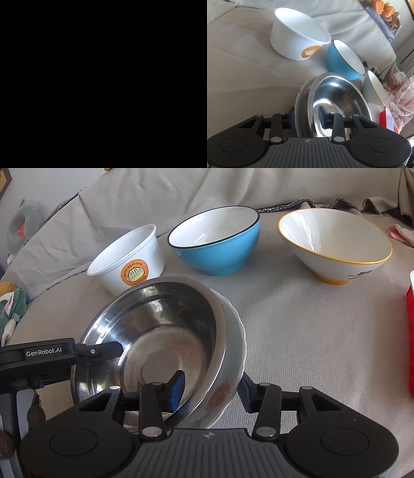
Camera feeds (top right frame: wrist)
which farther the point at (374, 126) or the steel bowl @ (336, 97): the steel bowl @ (336, 97)
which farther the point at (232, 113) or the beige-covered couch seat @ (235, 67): the beige-covered couch seat @ (235, 67)
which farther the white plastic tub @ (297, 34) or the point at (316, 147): the white plastic tub @ (297, 34)
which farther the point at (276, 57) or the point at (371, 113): the point at (371, 113)
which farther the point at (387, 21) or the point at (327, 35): the point at (387, 21)
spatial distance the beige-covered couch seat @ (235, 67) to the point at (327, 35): 21 centimetres
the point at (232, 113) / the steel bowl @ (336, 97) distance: 18 centimetres
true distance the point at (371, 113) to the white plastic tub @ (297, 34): 36 centimetres
